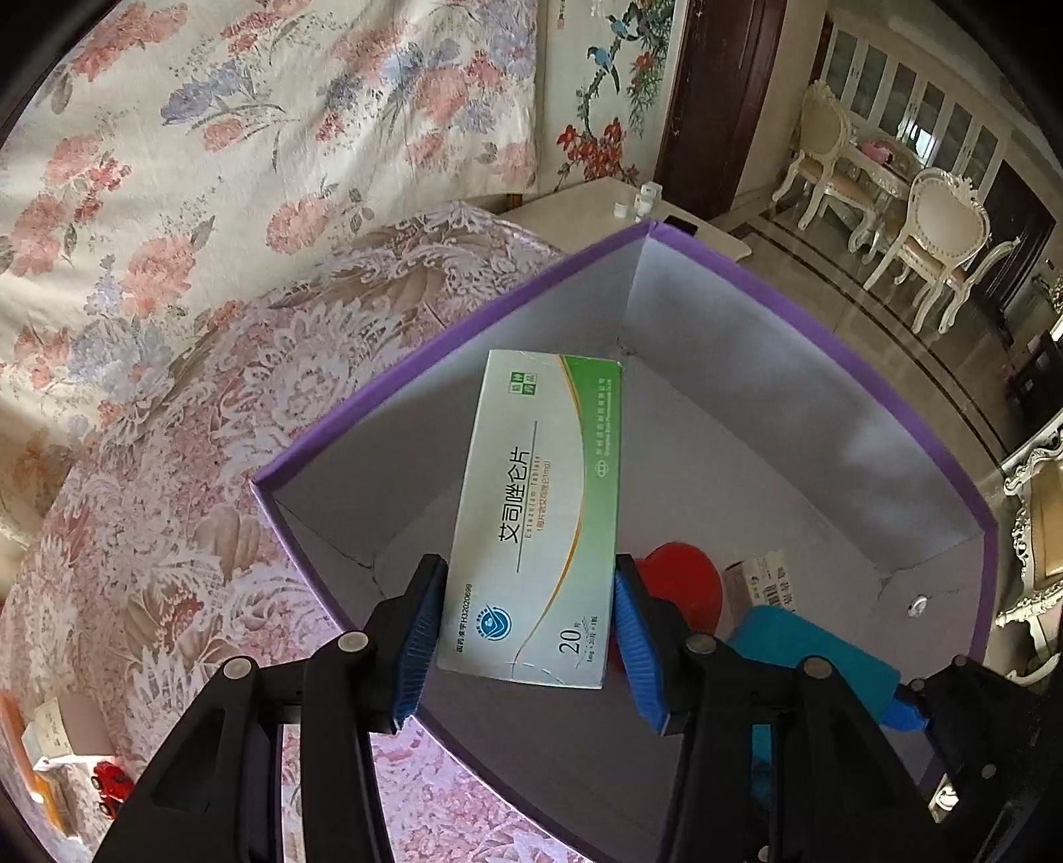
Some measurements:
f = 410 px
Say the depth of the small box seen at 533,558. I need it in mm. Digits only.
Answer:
109
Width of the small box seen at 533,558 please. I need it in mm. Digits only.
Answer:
45
